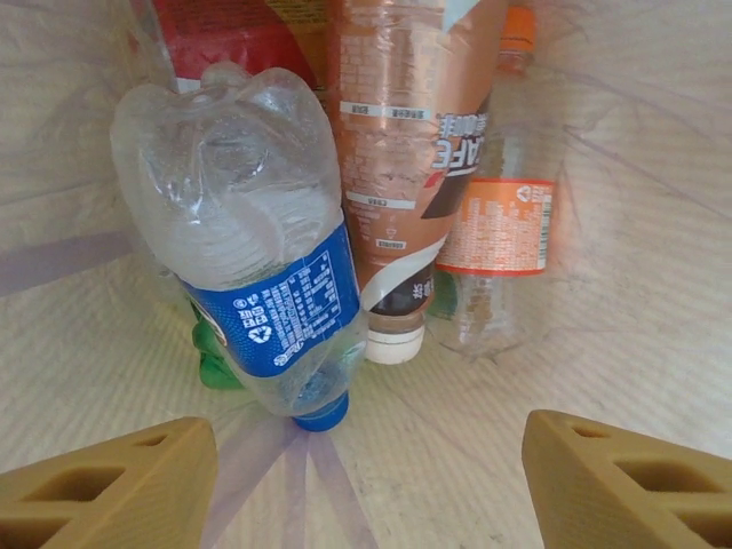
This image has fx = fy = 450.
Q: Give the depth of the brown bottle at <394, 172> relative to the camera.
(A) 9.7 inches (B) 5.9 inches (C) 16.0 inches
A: (B) 5.9 inches
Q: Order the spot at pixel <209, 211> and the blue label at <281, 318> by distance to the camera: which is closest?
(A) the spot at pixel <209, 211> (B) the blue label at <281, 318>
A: (A) the spot at pixel <209, 211>
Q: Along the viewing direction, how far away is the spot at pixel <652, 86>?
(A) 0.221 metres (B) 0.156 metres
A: (B) 0.156 metres
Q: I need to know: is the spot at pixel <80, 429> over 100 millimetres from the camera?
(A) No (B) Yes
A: (B) Yes
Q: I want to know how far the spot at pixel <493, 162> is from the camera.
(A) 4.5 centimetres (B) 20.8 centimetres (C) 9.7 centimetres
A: (B) 20.8 centimetres
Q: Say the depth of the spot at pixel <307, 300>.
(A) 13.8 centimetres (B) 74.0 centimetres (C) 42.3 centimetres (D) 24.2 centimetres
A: (A) 13.8 centimetres
